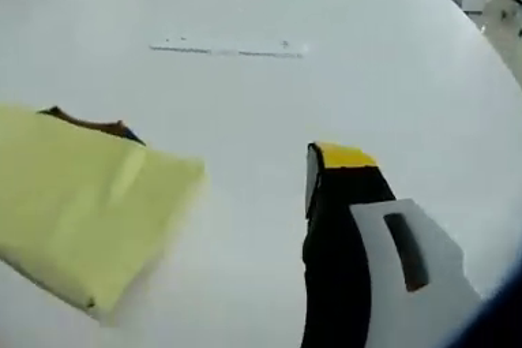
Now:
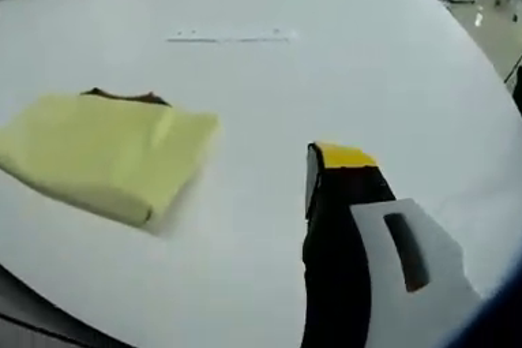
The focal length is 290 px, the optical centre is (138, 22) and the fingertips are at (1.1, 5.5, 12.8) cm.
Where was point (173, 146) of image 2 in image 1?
[141, 200]
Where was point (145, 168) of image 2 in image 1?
[98, 231]
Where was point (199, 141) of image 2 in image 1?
[176, 198]
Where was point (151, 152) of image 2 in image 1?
[111, 206]
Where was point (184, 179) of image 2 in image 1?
[148, 257]
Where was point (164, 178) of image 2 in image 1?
[121, 253]
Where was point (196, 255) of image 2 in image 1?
out of view
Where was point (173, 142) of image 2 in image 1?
[142, 193]
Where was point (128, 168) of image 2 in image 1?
[75, 229]
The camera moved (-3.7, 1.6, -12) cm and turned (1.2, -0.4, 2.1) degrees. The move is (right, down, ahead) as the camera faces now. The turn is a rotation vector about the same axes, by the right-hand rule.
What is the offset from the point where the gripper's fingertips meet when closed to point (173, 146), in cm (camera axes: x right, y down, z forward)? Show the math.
Same point in image 1: (141, 200)
Lens distortion: too large to triangulate
Estimated depth ≈ 35.7 cm
Right of the camera ≈ 4.6 cm
Down from the camera ≈ 16.5 cm
Offset = (right, down, depth) − fingertips = (4.6, 16.5, 35.7) − (1.1, 5.5, 12.8) = (3.5, 11.0, 22.9) cm
Between the fingers? no
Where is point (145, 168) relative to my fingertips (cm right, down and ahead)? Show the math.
Same point in image 1: (98, 231)
Lens distortion: too large to triangulate
Estimated depth ≈ 33.3 cm
Right of the camera ≈ 0.8 cm
Down from the camera ≈ 18.5 cm
Offset = (right, down, depth) − fingertips = (0.8, 18.5, 33.3) − (1.1, 5.5, 12.8) = (-0.3, 13.0, 20.5) cm
Between the fingers? no
